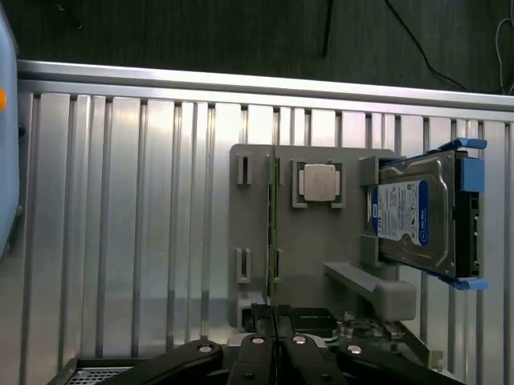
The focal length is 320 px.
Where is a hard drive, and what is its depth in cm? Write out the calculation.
Location: (423, 202)
Endpoints: (422, 268), (427, 154)
Size in the image = √((427 - 422)² + (268 - 154)²) = 114 px
True size ≈ 10.3 cm
Depth = focal length × true size / size in the image = 320 × 10.3 / 114 = 28.9 cm
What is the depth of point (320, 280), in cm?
38.2
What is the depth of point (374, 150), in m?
0.397
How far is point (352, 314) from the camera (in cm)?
35.2
